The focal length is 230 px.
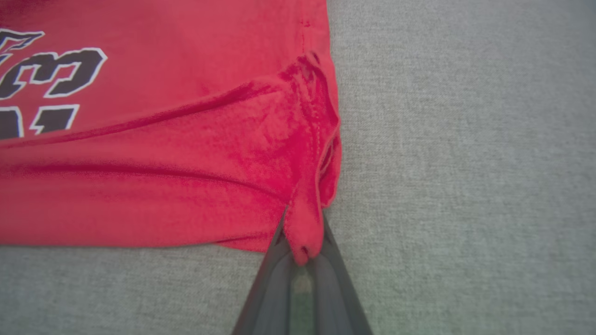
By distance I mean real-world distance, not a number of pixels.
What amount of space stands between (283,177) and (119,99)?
99 millimetres

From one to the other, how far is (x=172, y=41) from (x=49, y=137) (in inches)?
3.23

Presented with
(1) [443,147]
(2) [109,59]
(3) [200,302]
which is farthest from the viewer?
(2) [109,59]

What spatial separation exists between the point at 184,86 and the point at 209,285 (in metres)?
0.099

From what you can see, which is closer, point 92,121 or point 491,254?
point 491,254

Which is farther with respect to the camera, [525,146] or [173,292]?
[525,146]

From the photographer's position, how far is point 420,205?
91 mm

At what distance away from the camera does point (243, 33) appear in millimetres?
143

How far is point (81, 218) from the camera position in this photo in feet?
0.302

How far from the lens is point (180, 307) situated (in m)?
0.079

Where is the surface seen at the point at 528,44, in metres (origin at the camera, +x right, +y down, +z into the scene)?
(0.146, -0.078, 0.144)

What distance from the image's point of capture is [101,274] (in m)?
0.085

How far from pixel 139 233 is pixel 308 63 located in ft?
0.359

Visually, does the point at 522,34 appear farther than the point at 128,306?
Yes

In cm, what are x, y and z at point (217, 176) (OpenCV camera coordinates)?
(-3.4, 0.4, 9.7)

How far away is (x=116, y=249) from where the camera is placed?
0.089 meters

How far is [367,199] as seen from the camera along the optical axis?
9.3cm

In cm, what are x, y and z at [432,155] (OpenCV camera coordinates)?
(5.9, -0.5, 10.2)

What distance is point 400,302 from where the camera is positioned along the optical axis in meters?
0.076

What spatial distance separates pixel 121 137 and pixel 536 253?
0.180 metres

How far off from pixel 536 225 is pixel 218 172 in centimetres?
13.0

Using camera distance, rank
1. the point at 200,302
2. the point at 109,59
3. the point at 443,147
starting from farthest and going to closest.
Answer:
1. the point at 109,59
2. the point at 443,147
3. the point at 200,302

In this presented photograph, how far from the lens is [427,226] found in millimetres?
87
